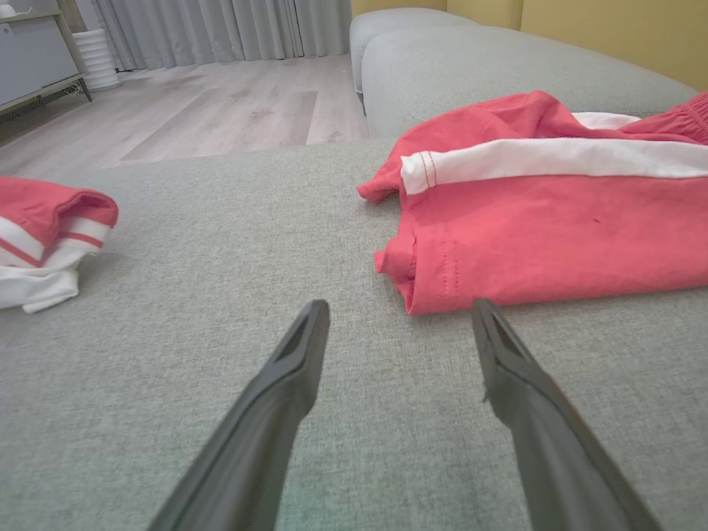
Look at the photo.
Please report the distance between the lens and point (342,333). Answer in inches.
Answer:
It's 6.1 inches away.
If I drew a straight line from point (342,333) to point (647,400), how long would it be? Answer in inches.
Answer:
~4.7 inches
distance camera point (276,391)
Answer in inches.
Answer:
Depth: 3.0 inches.
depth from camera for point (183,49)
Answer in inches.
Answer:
I'd estimate 129.0 inches.
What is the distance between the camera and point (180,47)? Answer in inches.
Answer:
The camera is 128.5 inches from point (180,47).
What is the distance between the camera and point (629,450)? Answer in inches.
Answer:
4.1 inches or so.
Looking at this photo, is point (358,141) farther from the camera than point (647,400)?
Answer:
yes
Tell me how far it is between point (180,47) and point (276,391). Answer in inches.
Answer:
Around 156.2 inches.
